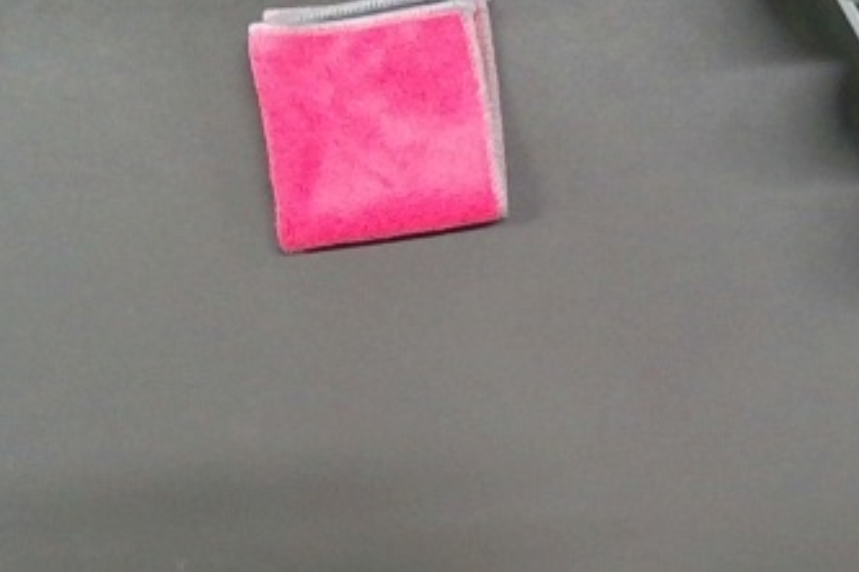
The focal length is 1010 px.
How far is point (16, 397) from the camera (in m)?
0.560
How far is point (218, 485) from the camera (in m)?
0.568
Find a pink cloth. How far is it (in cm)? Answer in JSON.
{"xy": [376, 97], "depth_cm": 51.2}
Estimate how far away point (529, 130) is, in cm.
52.9
